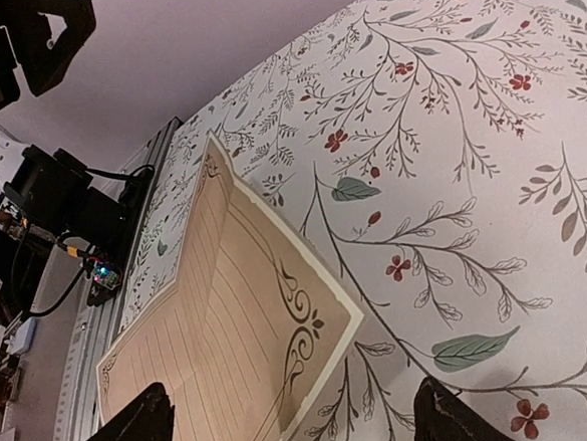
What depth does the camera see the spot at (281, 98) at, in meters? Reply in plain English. In camera coordinates, the spot at (281, 98) has a depth of 0.314 m.
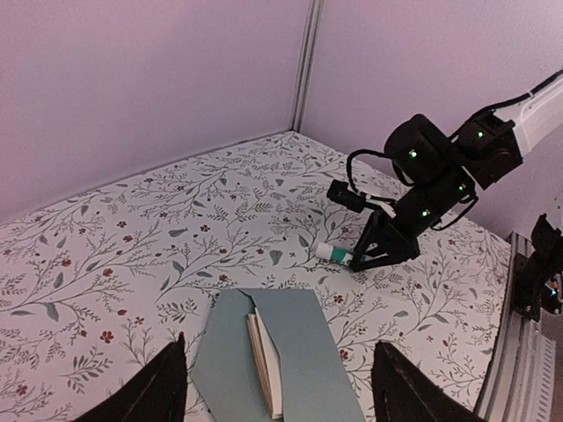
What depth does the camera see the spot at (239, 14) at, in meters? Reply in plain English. In camera coordinates, the spot at (239, 14) has a depth of 0.605 m.
